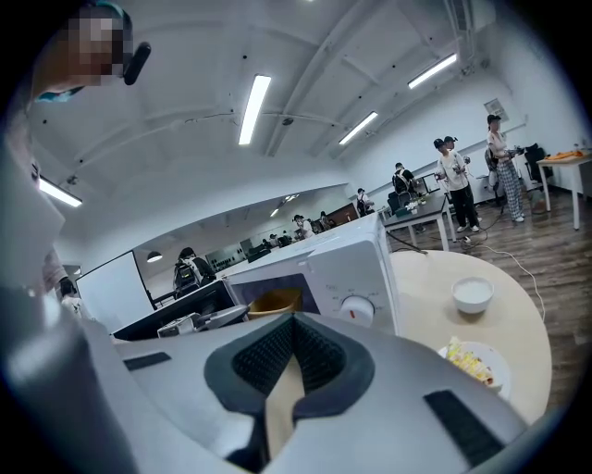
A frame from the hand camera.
Prompt: Tell me the distance from the viewpoint to pixel <379, 151>.
Response: ~3.54 m.

Prompt: Report the depth value at the microwave at <323, 263>.
Response: ~0.16 m.

Prompt: Report the depth difference of pixel <178, 247> with respect to pixel <223, 184>.
Response: ~0.65 m.

Prompt: Of pixel <407, 258> and pixel <248, 172>, is the latter farther from the camera? (Y/N)
Response: Y.

Prompt: Give the depth of pixel <178, 157> relative to the camera.
Response: ~2.27 m.

